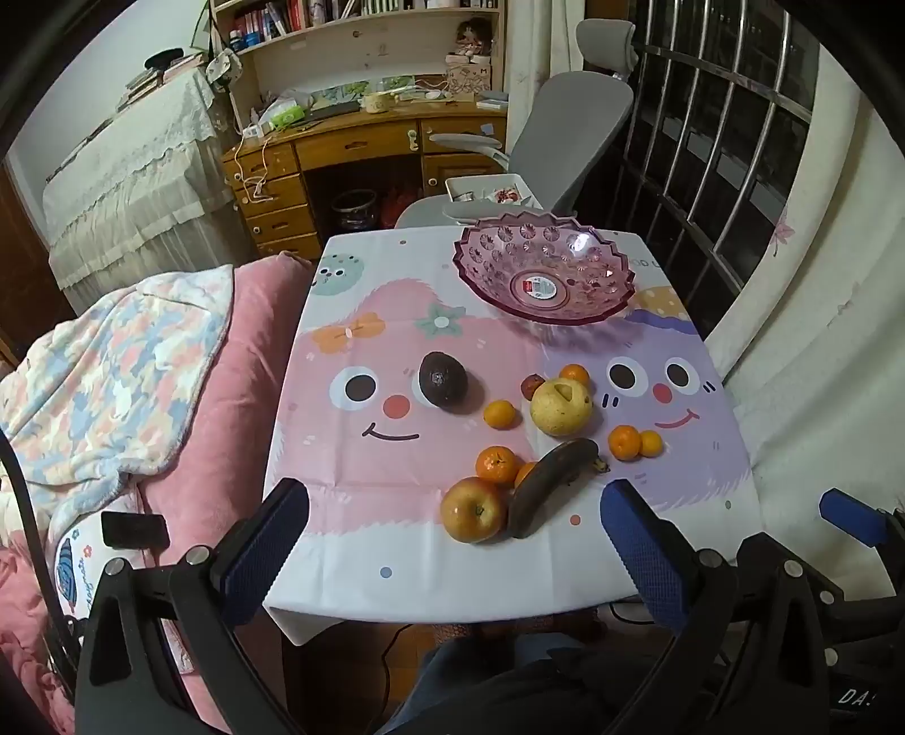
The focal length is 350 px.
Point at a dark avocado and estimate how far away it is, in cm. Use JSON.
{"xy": [443, 378], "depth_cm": 39.5}
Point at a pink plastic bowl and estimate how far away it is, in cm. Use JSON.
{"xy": [543, 271], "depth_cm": 56.1}
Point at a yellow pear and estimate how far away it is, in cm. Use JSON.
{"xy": [561, 405], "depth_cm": 35.9}
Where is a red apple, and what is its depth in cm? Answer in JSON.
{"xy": [473, 508], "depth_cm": 31.2}
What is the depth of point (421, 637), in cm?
81.8
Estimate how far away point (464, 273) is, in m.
0.459
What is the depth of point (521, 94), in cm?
82.3
